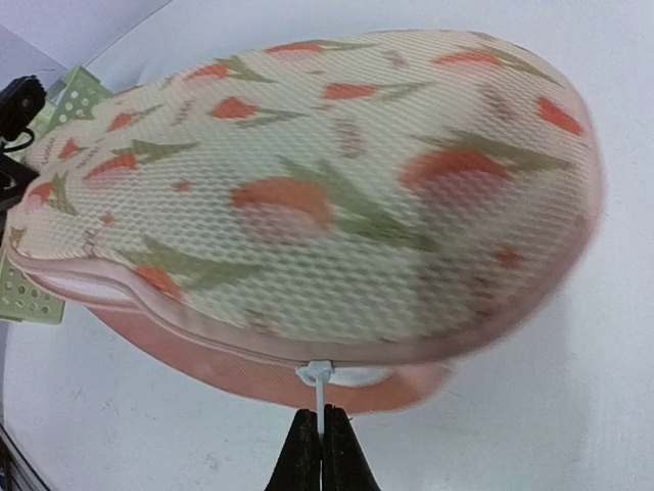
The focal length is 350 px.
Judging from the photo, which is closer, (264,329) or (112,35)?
(264,329)

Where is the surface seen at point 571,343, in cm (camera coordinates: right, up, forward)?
(10.3, -4.0, 11.5)

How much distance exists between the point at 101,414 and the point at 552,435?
1.016ft

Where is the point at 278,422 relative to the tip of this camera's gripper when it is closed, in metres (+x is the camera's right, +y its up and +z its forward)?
(-0.022, -0.039, 0.070)

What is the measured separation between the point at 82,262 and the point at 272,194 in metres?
0.08

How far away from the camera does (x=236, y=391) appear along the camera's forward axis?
17.7cm

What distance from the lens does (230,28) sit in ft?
1.00

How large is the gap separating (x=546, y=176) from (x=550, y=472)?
0.387 feet

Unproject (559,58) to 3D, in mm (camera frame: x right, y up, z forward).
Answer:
(136, 106, 147)

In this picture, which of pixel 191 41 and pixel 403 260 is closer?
pixel 403 260

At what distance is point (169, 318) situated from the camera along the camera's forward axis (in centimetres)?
10.2

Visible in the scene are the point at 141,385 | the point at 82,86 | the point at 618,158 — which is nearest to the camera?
the point at 618,158

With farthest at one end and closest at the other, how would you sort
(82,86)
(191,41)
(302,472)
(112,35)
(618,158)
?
(112,35)
(191,41)
(82,86)
(618,158)
(302,472)

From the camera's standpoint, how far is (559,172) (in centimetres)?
10.0

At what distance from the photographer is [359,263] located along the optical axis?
3.73 inches

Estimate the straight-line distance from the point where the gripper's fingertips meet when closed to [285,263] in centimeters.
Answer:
4.8

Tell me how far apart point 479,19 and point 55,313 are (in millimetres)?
445

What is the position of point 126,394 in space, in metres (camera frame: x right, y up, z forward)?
(-0.146, -0.112, 0.222)

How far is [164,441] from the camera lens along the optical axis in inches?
7.63

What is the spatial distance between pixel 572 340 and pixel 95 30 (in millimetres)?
857

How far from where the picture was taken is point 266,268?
0.326 feet

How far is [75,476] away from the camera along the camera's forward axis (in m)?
0.23

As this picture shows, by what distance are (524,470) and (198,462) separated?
17.8 cm

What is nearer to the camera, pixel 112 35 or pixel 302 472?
pixel 302 472

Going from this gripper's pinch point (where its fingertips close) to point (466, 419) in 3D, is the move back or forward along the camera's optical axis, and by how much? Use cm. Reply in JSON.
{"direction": "forward", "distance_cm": 3.2}

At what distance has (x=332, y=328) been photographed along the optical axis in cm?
8.9

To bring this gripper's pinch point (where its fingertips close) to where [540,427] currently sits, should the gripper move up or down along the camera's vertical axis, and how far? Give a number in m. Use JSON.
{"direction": "down", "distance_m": 0.022}
